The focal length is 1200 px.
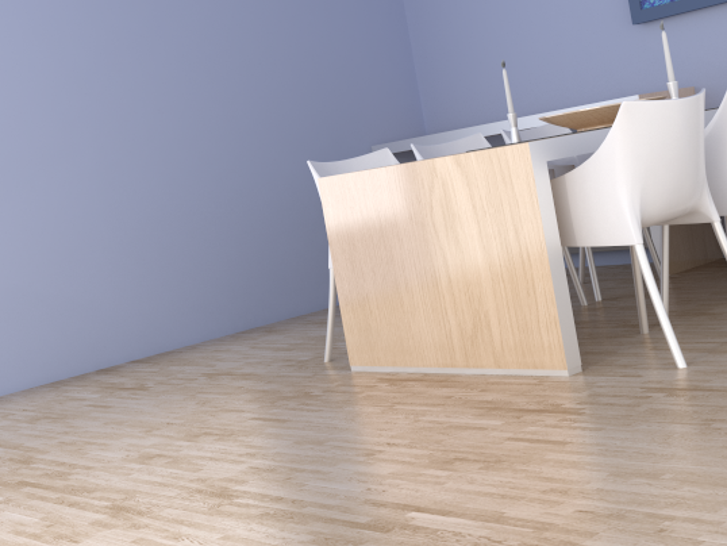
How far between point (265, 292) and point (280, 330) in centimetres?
41

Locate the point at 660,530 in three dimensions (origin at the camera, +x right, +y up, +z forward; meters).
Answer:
(0.53, -0.46, 2.21)

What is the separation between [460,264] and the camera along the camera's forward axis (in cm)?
393

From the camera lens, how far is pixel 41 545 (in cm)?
277

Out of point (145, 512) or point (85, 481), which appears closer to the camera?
point (145, 512)

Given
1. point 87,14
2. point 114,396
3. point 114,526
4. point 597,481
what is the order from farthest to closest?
point 87,14
point 114,396
point 114,526
point 597,481

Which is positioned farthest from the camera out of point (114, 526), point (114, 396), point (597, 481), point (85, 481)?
point (114, 396)

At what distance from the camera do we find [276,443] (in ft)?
11.2

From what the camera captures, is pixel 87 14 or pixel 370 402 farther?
pixel 87 14

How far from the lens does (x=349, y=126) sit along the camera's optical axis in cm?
677

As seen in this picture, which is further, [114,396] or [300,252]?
[300,252]

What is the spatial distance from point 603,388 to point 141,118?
3.19 metres

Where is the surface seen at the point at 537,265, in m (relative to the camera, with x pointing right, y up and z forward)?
(0.53, 0.02, 3.70)

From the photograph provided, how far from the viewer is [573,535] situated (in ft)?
7.40

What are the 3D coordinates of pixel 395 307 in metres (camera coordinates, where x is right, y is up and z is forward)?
(0.11, -0.12, 4.20)

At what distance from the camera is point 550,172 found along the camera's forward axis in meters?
5.07

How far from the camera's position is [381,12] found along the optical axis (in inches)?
275

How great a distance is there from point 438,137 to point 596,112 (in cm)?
205

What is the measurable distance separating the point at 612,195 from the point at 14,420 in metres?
2.43

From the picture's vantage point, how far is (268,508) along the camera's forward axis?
277 cm

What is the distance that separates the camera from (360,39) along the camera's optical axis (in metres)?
6.86

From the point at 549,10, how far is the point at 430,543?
14.9ft

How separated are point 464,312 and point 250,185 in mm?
2574
